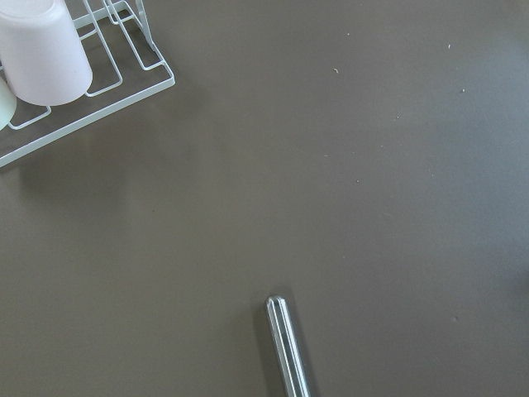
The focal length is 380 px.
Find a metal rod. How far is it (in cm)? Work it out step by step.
Location: (291, 364)
Edges: (276, 349), (297, 344)
Apparent size = √((297 - 276)² + (349 - 344)²) = 22 px
Physical size ≈ 2.2 cm
Depth = focal length × physical size / apparent size = 380 × 2.2 / 22 = 38.0 cm
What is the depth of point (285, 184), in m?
0.452
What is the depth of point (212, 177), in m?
0.444
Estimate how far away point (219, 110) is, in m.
0.470
